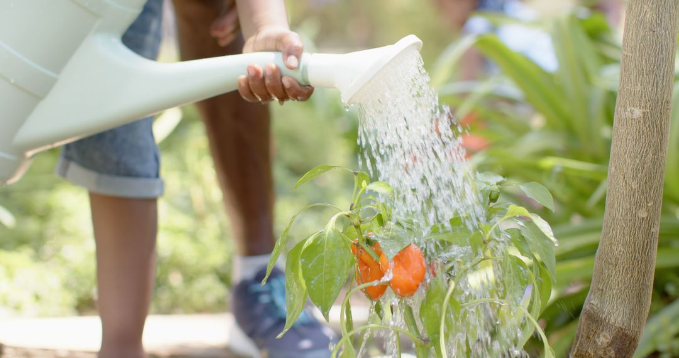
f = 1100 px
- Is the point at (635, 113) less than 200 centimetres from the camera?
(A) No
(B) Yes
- B
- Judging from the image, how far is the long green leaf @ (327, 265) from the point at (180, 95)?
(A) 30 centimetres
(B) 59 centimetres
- A
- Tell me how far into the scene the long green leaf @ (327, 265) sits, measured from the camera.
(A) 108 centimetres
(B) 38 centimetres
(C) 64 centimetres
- A
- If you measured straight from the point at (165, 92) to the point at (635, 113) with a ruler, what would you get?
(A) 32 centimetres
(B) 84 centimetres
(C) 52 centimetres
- C
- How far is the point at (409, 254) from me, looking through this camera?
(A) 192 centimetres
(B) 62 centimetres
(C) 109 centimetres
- C
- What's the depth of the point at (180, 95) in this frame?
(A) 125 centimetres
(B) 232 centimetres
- A
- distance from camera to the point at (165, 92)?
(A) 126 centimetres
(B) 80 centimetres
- A
